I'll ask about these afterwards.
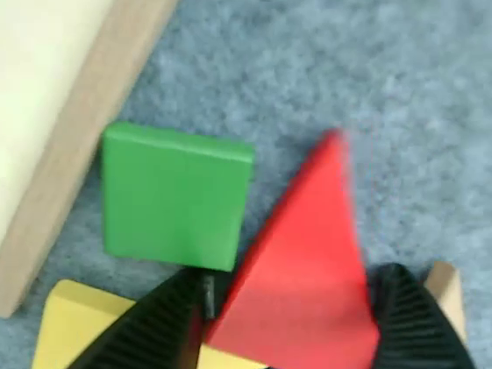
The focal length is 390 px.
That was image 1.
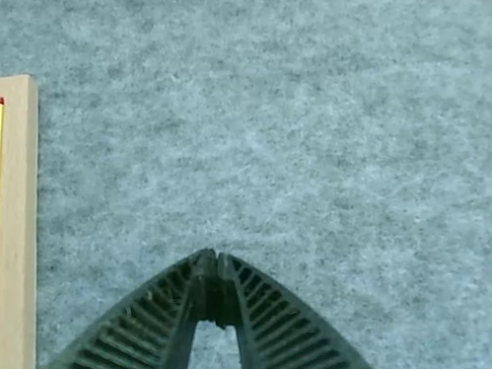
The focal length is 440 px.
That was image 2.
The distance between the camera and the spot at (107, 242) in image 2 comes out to 6.3 in.
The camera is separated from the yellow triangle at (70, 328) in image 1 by 4.4 in.
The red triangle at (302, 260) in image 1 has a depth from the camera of 3.8 in.
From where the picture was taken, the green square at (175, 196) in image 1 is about 3.6 in away.
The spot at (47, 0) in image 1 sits 3.2 in from the camera.
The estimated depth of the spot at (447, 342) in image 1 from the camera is 3.2 in.
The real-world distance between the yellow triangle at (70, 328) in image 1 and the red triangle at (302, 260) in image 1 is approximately 2.7 in.
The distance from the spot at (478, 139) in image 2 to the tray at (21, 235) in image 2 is 6.6 in.
